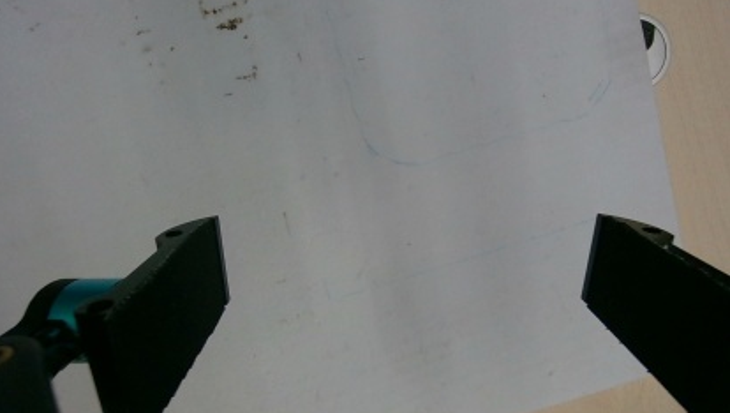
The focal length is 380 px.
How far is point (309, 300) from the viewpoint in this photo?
0.258 metres

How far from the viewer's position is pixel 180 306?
0.077 meters

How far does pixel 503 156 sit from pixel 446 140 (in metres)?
0.040

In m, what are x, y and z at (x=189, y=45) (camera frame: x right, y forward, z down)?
(-0.111, 0.241, -0.102)

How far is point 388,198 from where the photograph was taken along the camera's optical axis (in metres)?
0.256

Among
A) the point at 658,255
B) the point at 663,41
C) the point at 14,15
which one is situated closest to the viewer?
the point at 658,255

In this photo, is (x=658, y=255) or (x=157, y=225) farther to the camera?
(x=157, y=225)

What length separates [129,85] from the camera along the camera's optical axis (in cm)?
24.0

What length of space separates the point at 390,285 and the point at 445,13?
0.601 ft

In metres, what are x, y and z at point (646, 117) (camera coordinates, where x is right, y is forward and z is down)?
(0.194, 0.264, -0.062)

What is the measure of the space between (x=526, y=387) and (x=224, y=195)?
24.9cm

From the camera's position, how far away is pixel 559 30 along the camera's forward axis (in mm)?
255

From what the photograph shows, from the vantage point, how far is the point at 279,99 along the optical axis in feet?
0.810

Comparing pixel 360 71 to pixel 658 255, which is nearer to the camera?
pixel 658 255

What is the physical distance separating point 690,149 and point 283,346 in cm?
33.2

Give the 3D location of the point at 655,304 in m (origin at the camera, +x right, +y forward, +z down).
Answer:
(0.059, 0.078, 0.020)

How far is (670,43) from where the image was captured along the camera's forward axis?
28.1 cm

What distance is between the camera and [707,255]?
29.3cm

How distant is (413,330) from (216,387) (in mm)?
140

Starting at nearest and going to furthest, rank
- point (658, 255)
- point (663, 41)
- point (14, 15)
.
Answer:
point (658, 255)
point (14, 15)
point (663, 41)

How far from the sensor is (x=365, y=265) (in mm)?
259

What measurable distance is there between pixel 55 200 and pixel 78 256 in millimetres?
39

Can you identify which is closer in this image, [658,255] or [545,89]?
[658,255]
